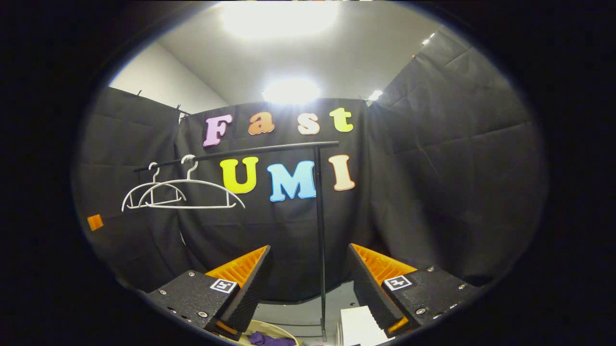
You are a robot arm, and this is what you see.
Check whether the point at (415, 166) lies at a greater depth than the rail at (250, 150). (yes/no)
Yes.
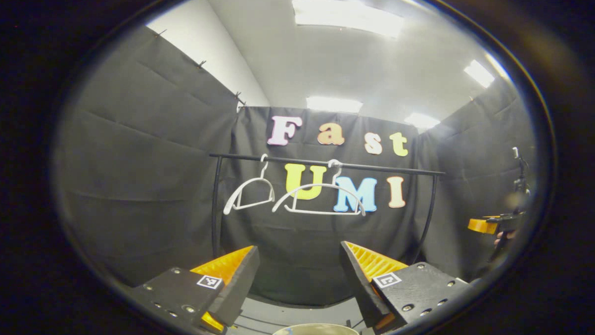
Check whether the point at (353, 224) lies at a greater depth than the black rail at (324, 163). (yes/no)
Yes.
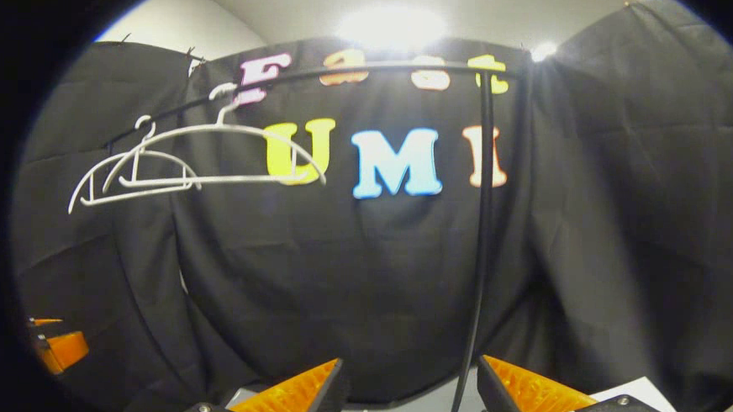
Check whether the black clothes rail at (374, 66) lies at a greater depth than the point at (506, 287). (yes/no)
No.
